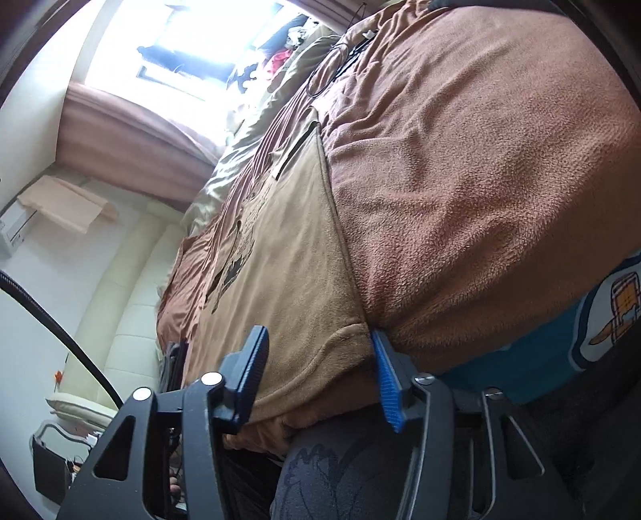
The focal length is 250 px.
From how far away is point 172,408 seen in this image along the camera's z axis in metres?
0.068

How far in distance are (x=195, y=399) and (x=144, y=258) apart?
1.728 meters

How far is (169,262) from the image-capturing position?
4.845 feet

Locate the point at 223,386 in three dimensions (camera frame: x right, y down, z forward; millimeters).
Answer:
(-34, 39, 78)

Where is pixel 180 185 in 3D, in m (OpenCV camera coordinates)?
(-1.000, -0.615, 1.566)

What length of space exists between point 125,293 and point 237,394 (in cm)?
154.4

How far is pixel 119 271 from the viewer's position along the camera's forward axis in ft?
3.988

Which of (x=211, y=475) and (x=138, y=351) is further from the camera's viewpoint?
(x=138, y=351)

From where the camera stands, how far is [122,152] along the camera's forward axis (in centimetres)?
122.4

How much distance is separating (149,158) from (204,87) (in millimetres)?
745

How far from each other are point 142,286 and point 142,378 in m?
0.586

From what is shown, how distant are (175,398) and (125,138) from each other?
6.178 feet

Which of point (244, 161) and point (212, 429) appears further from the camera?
point (244, 161)

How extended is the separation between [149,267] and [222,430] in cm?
167.3

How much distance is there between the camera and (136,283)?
4.079ft

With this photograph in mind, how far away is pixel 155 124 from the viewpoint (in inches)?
44.66

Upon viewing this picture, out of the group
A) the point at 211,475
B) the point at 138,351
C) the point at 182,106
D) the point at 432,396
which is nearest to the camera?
the point at 211,475

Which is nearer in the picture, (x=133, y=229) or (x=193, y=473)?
(x=193, y=473)

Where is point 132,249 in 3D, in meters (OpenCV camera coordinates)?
(-1.256, -0.153, 1.373)

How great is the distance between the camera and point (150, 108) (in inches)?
43.10

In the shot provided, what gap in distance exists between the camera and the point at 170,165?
141.2cm

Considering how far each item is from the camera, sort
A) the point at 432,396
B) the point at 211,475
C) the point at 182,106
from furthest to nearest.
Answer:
the point at 182,106
the point at 432,396
the point at 211,475

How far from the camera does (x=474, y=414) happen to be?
0.203 feet
